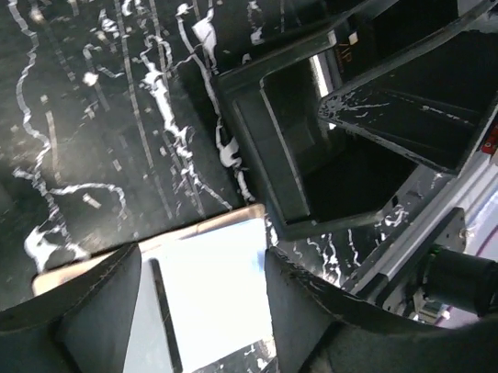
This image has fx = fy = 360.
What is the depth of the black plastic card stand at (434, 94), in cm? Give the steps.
True size ~ 5.6 cm
Opposite edges: (406, 50), (471, 154)
Size in the image = sqrt((471 - 406)**2 + (154 - 50)**2) = 123 px
Distance = focal length * true size / size in the image = 360 * 5.6 / 123 = 16.4 cm
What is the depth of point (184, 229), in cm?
23.0
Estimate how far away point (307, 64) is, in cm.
26.1
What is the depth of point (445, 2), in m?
0.241
